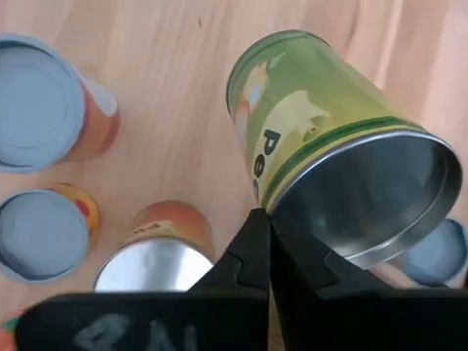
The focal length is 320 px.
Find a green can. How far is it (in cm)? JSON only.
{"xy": [357, 175], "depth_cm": 12.5}
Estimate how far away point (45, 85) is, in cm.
15.6
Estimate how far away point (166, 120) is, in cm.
24.2
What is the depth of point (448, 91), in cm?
32.1
